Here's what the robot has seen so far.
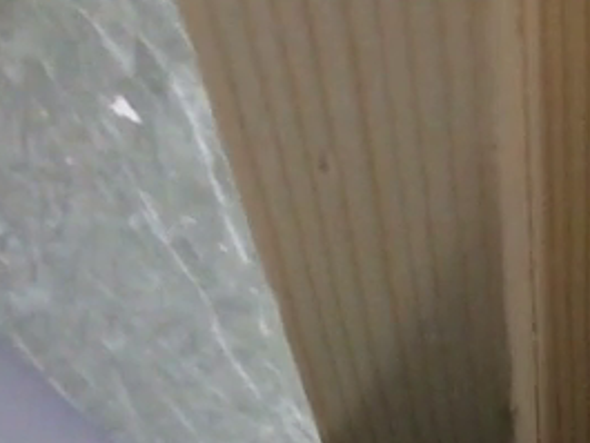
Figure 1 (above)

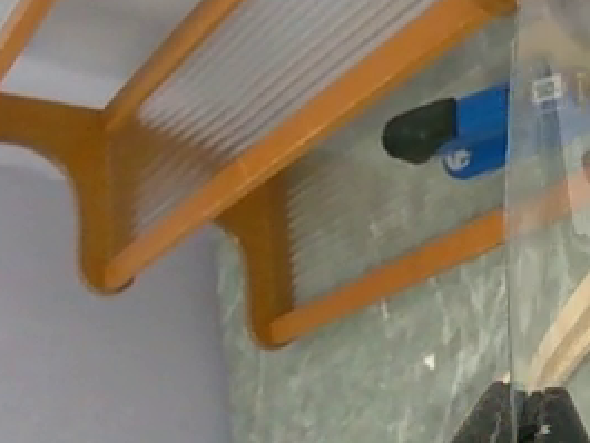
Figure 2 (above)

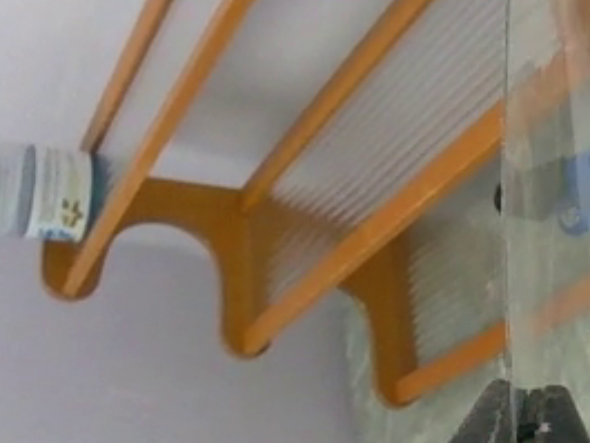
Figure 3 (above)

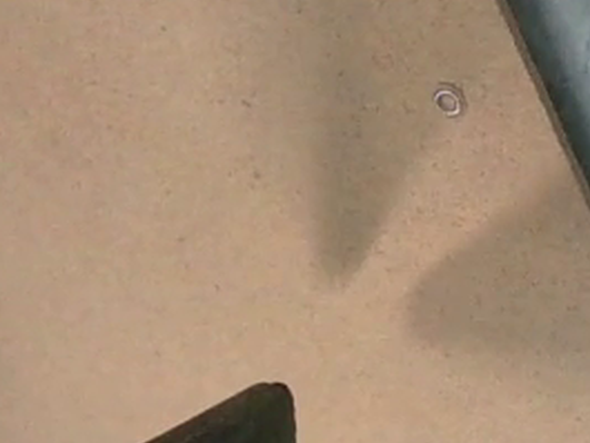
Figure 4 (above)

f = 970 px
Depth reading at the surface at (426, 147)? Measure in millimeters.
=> 142 mm
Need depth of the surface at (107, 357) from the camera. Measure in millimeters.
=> 224 mm
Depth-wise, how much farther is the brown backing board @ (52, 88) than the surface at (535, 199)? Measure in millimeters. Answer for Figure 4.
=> 42 mm
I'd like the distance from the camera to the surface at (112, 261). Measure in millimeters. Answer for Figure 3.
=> 1021 mm
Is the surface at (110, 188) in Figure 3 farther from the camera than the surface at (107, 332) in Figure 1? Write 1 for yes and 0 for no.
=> 1
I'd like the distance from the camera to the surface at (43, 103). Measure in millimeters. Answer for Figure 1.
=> 399 mm
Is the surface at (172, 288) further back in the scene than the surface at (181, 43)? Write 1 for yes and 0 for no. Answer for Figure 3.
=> 1
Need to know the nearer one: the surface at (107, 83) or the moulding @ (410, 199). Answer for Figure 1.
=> the moulding @ (410, 199)
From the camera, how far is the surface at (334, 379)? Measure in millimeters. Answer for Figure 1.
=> 70 mm
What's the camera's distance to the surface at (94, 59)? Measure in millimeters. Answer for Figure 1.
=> 353 mm
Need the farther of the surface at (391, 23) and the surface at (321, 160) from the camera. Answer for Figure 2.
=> the surface at (321, 160)
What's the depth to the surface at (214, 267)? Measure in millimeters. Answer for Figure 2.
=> 1045 mm
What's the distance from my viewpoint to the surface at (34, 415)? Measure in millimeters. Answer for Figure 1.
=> 663 mm
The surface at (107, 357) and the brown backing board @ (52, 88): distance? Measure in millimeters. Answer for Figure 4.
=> 69 mm
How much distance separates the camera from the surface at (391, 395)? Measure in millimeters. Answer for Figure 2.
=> 729 mm
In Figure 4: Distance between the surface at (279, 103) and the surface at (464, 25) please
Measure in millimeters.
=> 36 mm
